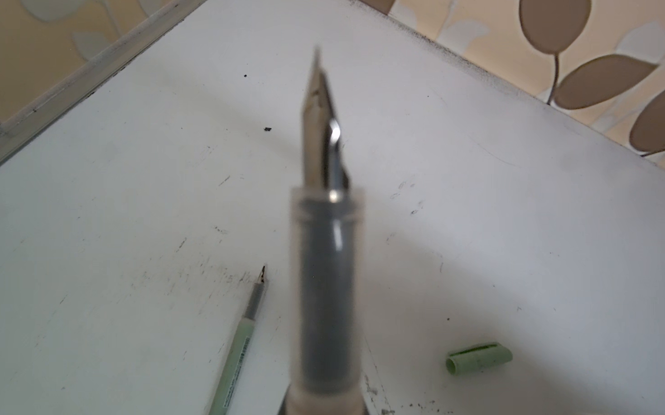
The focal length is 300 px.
What's the camera depth reading for the surface at 425,397? Roughly is fine. Reply in plain English.
Answer: It's 0.23 meters away.
Can you tell how far the surface at 192,208 is from the camera? Roughly is fine. Reply in plain English.
Answer: It's roughly 0.25 meters from the lens.
What distance is the surface at 134,317 from the camera at? Roughly is fine. Reply in plain English.
Answer: Looks like 0.20 meters.
Give the 3D distance separating the surface at 26,144 and the surface at 425,397. Roughly is fine. Reply in plain English.
Answer: About 0.37 meters, straight-line.
